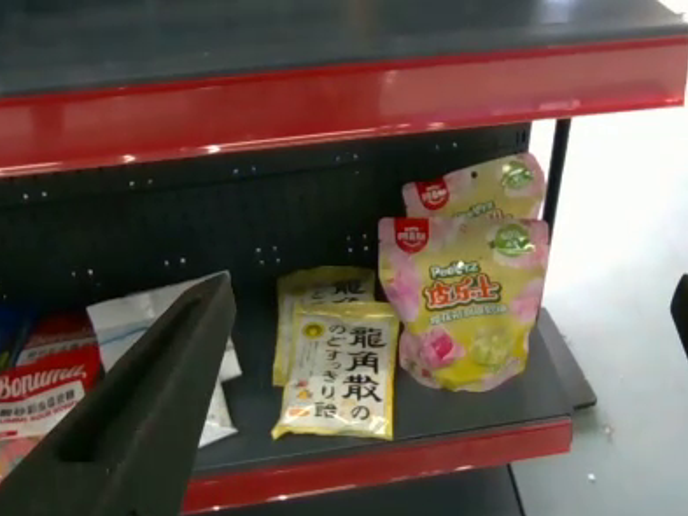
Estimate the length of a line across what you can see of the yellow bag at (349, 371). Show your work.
Real size ≈ 11.8 cm
Edge pixels: (292, 368), (393, 375)
Size in the image = √((393 − 292)² + (375 − 368)²) = 101 px
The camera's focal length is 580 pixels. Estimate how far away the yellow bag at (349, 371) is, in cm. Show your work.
Distance = focal length × real size / size in the image = 580 × 11.8 / 101 = 67.8 cm
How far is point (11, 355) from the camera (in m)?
0.718
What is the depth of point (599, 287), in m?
1.503
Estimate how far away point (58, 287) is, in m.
0.770
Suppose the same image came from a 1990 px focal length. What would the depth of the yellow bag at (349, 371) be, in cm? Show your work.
Distance = focal length × real size / size in the image = 1990 × 11.8 / 101 = 232.5 cm
